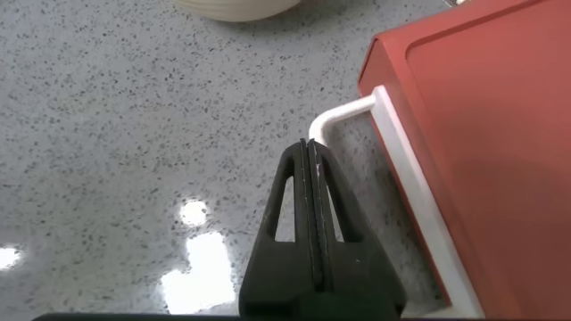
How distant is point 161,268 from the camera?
23.5cm

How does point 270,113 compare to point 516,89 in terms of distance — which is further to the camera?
point 270,113

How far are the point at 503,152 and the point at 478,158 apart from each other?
0.041 feet

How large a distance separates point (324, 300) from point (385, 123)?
0.15 meters

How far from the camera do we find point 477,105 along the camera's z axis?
0.15 m

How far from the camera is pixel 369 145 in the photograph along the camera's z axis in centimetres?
23.9

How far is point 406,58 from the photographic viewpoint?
165 mm

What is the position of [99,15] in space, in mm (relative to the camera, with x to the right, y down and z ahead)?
(-180, -145, 281)

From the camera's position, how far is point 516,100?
0.15 metres

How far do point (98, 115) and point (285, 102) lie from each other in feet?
0.56

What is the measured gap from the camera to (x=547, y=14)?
15.4cm

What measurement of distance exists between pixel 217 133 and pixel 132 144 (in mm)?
77

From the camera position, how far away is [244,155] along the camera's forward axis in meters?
0.25

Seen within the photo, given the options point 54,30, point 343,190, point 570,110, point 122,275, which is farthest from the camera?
point 54,30

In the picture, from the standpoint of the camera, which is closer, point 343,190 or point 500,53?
point 343,190

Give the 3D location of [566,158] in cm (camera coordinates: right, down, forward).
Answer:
(14.0, -0.3, 14.2)

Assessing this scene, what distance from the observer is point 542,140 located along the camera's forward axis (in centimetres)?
14.5
